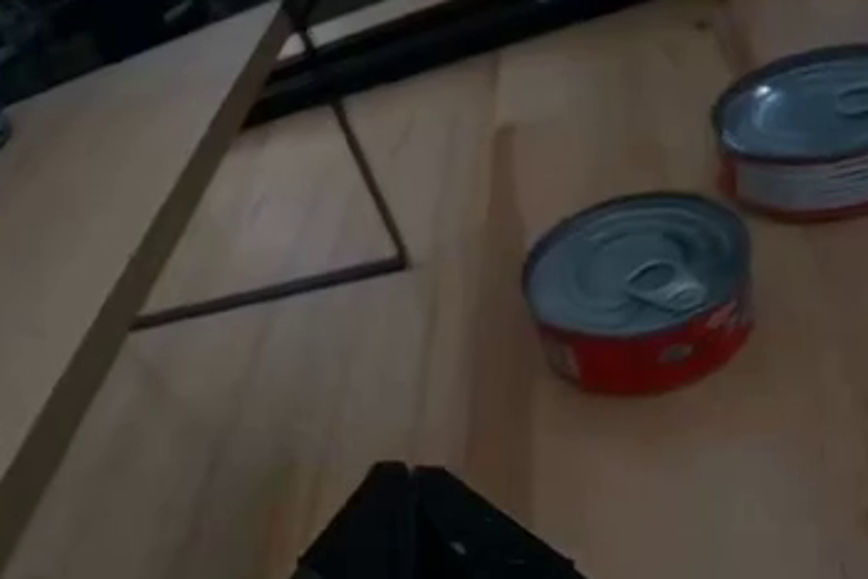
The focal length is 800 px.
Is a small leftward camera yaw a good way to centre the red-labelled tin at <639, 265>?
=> no
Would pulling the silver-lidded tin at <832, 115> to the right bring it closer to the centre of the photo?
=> no
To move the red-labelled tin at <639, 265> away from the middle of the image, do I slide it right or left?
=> right
